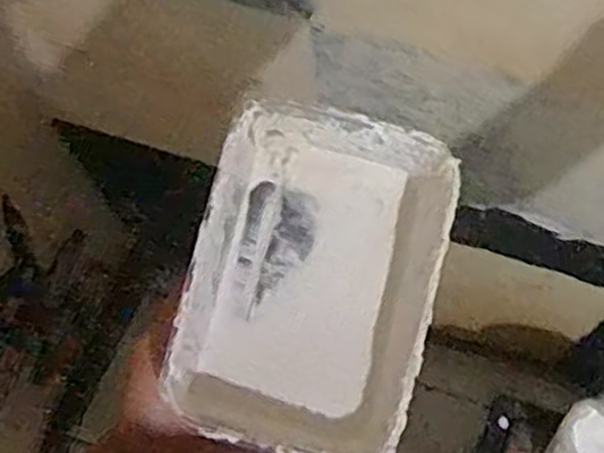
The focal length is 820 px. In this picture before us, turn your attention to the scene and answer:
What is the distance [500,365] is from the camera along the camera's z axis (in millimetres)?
1289

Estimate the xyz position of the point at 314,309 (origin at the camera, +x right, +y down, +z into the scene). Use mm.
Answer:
(7, 45, 438)

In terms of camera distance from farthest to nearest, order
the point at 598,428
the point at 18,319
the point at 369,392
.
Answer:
the point at 18,319
the point at 598,428
the point at 369,392

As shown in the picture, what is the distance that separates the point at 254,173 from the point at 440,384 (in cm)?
97.9

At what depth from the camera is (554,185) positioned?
785 millimetres

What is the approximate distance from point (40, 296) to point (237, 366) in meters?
0.769

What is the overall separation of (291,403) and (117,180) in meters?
0.745

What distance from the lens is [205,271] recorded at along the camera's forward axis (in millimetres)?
403

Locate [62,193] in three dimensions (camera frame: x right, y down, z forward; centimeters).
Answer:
(-30.3, -4.2, 106.6)

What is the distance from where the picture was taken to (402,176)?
1.443 feet

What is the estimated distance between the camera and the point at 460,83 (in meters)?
0.706

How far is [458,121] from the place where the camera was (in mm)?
746

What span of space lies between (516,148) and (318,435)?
427 mm

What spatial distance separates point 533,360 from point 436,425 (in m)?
0.209

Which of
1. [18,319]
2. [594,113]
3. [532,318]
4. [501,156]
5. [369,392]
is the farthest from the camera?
[532,318]

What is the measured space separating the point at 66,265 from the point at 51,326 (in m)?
0.093

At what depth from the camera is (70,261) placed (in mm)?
1129

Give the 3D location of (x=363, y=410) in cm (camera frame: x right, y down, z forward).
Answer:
(3.1, 9.3, 41.3)

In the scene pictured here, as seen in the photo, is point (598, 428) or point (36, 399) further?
point (36, 399)

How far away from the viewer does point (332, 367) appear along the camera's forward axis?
0.429 metres

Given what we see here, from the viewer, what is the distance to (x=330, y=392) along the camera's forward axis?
0.424 meters

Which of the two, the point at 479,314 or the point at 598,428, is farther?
the point at 479,314

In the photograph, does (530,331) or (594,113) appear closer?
(594,113)
